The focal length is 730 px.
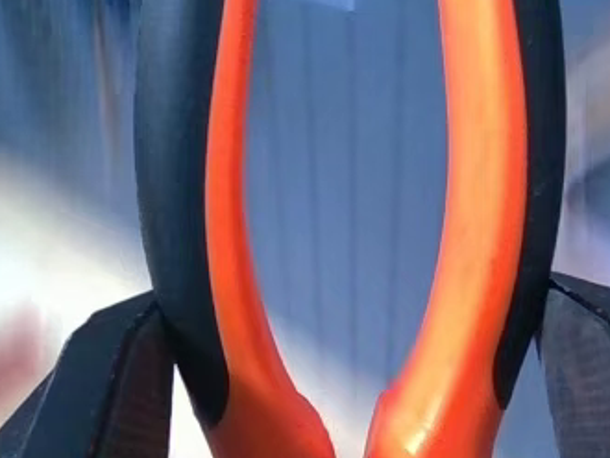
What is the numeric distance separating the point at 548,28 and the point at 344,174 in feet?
0.90

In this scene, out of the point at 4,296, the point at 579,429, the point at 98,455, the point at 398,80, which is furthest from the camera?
the point at 4,296

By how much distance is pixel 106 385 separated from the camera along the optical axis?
0.245 ft

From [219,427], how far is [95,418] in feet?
0.08

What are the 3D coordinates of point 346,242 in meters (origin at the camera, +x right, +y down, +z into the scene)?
(0.022, 0.007, 0.391)

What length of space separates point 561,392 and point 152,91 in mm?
63

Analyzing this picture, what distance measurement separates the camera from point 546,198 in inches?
3.54

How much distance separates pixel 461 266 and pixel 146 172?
0.04 m

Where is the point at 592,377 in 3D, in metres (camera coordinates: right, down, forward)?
(0.033, 0.017, 0.085)

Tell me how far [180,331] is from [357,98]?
258mm

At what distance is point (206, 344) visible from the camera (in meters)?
0.09

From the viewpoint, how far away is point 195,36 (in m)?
0.09

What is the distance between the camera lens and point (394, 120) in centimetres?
32.4

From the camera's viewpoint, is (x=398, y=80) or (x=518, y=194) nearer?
(x=518, y=194)

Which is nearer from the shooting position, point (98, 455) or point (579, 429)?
point (98, 455)

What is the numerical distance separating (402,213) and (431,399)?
0.26m

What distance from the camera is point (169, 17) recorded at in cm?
8.4

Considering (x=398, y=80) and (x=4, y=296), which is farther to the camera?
(x=4, y=296)

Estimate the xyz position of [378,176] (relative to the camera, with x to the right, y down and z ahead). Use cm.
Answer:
(3.5, -2.5, 34.9)

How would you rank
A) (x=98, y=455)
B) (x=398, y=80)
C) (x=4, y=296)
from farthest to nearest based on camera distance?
(x=4, y=296), (x=398, y=80), (x=98, y=455)

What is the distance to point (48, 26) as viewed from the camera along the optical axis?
0.50 metres

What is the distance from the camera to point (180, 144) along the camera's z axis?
85mm

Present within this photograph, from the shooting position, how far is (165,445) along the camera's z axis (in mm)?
90
